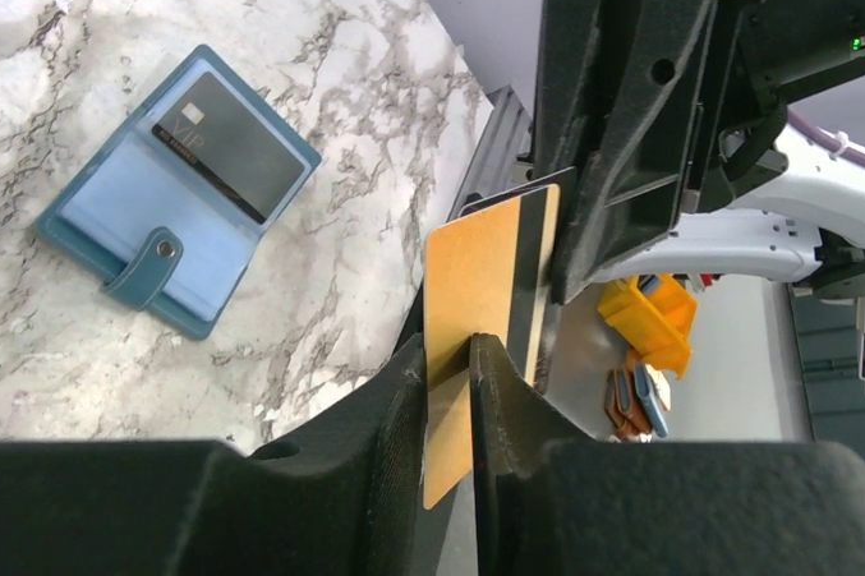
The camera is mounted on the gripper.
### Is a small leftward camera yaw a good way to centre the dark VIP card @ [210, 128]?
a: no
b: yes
b: yes

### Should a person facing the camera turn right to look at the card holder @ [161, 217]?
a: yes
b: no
a: yes

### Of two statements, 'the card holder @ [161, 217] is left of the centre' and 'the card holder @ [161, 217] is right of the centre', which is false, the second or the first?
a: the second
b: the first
a: the second

